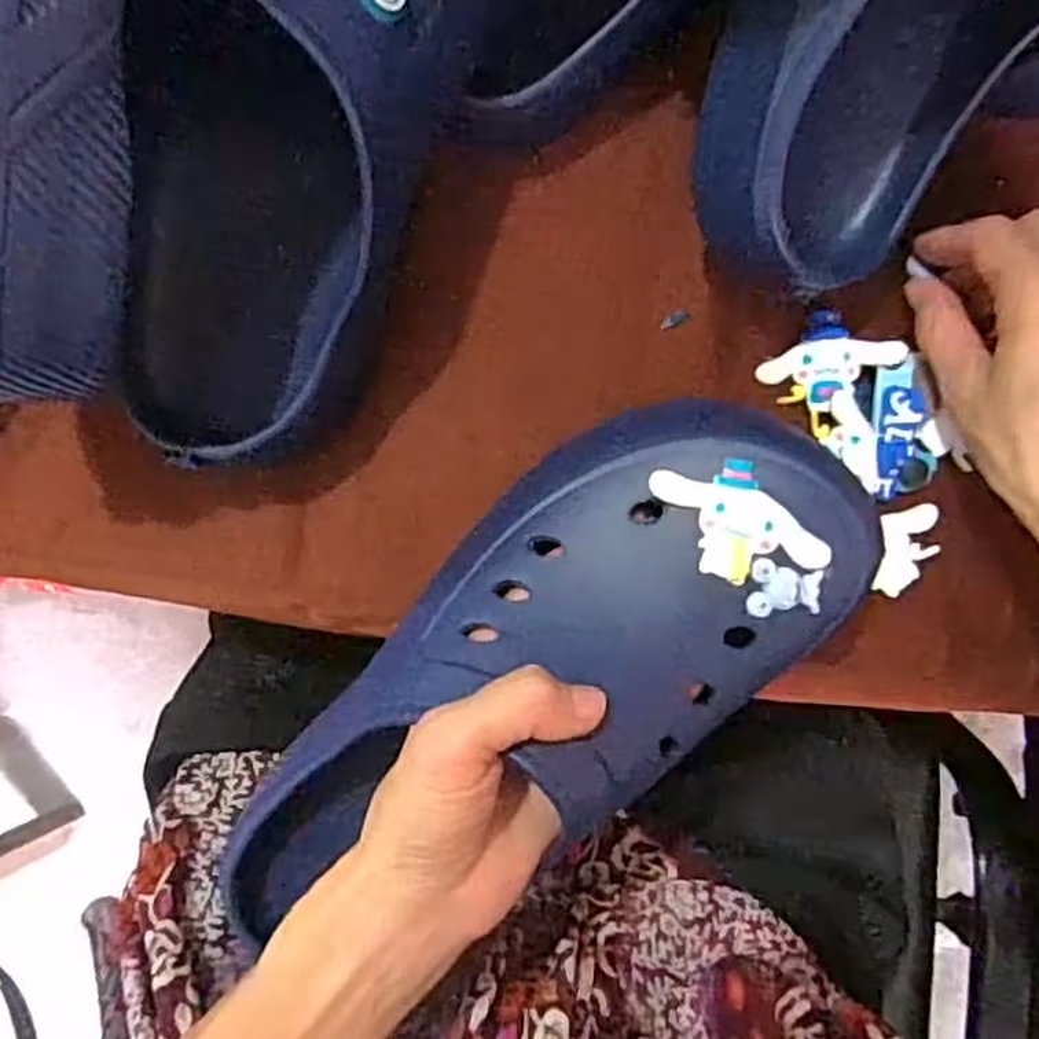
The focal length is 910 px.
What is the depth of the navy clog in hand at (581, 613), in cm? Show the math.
Edges: (232, 926), (811, 438)
Physical span: about 27.1 cm
Span in pixels = sqrt((811 - 232)^2 + (926 - 438)^2) = 757 px
Depth = focal length * physical span / span in pixels = 910 * 27.1 / 757 = 32.6 cm
